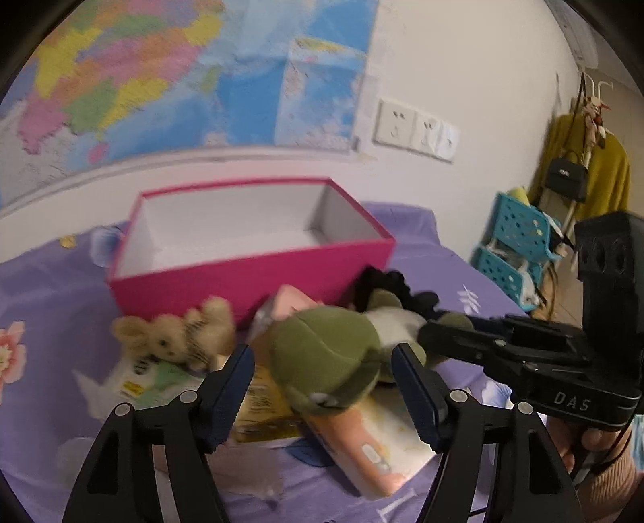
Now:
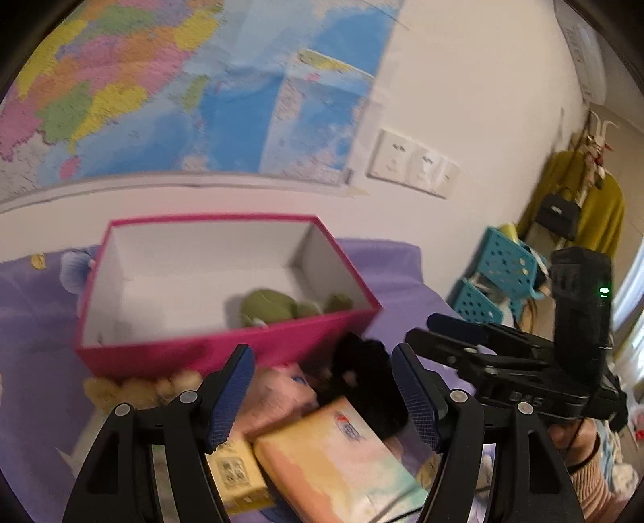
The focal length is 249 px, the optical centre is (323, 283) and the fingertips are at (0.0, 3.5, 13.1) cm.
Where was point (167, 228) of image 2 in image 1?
[195, 195]
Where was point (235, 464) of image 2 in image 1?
[260, 390]
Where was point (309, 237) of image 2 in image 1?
[326, 196]
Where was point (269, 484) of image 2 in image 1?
[295, 414]
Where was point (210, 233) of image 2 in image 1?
[234, 198]
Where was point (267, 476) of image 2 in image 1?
[294, 410]
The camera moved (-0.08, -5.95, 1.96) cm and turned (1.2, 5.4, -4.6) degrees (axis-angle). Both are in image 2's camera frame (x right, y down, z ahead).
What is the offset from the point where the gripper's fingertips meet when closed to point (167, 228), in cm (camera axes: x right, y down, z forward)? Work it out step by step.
Match in image 1: (195, 195)
Lens distortion: too large to triangulate
Depth ≈ 25.3 cm
Right of the camera ≈ -18.8 cm
Down from the camera ≈ -6.6 cm
Offset = (right, down, depth) - fingertips = (-18.8, -6.6, 25.3) - (0.0, 3.5, 13.1) = (-18.8, -10.1, 12.2) cm
Is that point where the fingertips would close? no
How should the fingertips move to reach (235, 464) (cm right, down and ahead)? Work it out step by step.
Match in image 1: (260, 390)
Lens distortion: too large to triangulate
Depth ≈ 14.4 cm
Right of the camera ≈ -6.7 cm
Down from the camera ≈ 13.9 cm
Offset = (right, down, depth) - fingertips = (-6.7, 13.9, 14.4) - (0.0, 3.5, 13.1) = (-6.7, 10.4, 1.3) cm
Is that point where the fingertips would close? no
